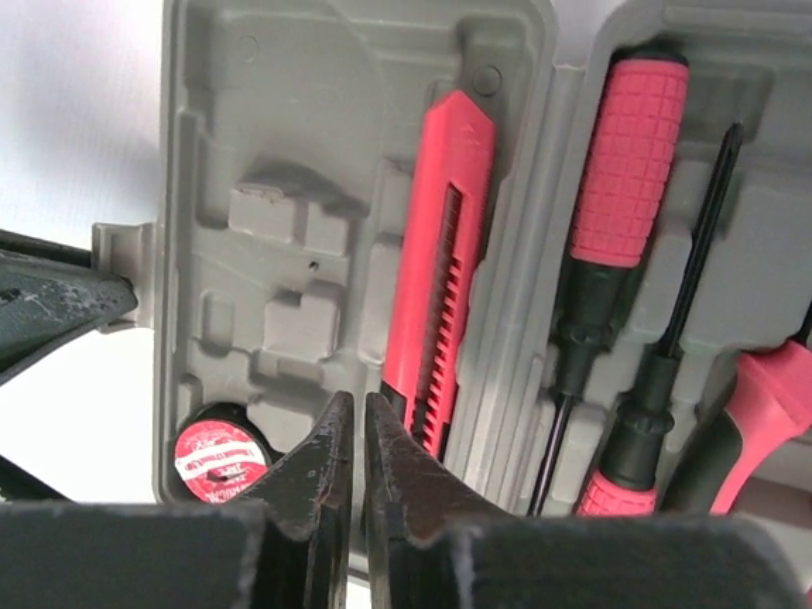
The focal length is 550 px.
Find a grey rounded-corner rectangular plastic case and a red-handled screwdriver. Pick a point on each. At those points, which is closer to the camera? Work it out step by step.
Grey rounded-corner rectangular plastic case: at (295, 99), depth ≈ 18.7 cm
Red-handled screwdriver: at (640, 112), depth ≈ 14.0 cm
Depths: 14.0 < 18.7
Answer: red-handled screwdriver
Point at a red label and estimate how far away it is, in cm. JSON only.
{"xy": [221, 459], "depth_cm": 21.9}
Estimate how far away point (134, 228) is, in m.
0.188
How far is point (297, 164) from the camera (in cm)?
19.2
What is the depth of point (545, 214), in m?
0.156
